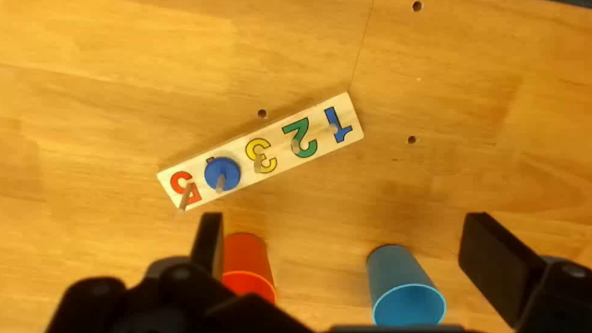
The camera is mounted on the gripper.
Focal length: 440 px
Input: distance camera the orange cup located at x=247, y=264
(Unit: cm)
Output: Approximately 45.5 cm
Input: please estimate depth for pixel x=276, y=102
(Unit: cm)
Output: Approximately 45.3 cm
Input: how far pixel x=280, y=161 from the orange cup located at x=247, y=264
(Unit: cm)
Output: Approximately 11.5 cm
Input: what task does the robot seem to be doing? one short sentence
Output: It looks like a tabletop manipulation task with a peg board and cups, but the exact goal isn't clear.
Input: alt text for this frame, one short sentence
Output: Wrist view of a wooden number peg board and two cups on a wooden table, with dark gripper fingers at the bottom.
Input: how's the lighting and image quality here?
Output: Bright, warm light; slightly soft, low-res image
Input: How far does the camera sit from pixel x=287, y=200 in cm?
Output: Approximately 50.2 cm
